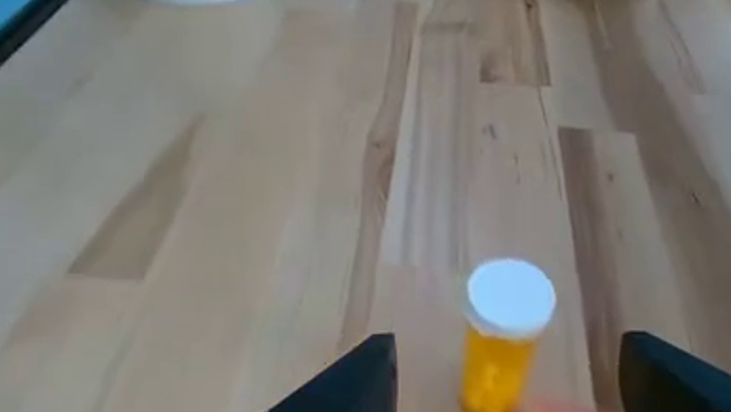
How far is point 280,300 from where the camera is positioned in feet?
0.833

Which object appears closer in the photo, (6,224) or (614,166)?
(6,224)

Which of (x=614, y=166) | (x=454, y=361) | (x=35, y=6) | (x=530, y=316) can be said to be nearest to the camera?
(x=530, y=316)

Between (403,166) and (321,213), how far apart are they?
5.1cm

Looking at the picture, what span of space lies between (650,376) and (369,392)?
42mm

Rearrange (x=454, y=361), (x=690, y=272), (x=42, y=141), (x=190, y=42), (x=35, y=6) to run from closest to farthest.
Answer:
(x=454, y=361) → (x=690, y=272) → (x=42, y=141) → (x=190, y=42) → (x=35, y=6)

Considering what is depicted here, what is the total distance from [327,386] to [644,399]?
0.157ft

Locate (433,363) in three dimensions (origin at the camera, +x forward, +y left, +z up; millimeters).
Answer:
(228, -26, -60)

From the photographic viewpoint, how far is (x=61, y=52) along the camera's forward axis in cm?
39.4

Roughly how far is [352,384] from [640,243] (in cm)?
22.8

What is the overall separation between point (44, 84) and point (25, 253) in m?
0.130

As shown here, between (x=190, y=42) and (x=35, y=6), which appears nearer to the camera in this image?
(x=190, y=42)

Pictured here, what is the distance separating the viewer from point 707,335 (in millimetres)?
232

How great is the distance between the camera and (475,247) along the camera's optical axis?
0.891 feet

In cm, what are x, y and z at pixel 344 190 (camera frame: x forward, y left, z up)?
(30.1, 0.9, 0.7)

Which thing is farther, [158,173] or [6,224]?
[158,173]

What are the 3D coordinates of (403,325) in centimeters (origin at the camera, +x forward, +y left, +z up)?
(24.2, -1.6, -4.8)

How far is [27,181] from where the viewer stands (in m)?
0.311

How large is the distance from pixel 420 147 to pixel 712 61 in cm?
22.1

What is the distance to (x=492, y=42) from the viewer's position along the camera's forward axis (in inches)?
15.93

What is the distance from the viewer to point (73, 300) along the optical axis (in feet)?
0.845

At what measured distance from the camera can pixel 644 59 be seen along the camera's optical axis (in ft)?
1.276

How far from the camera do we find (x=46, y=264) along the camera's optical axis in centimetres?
27.2
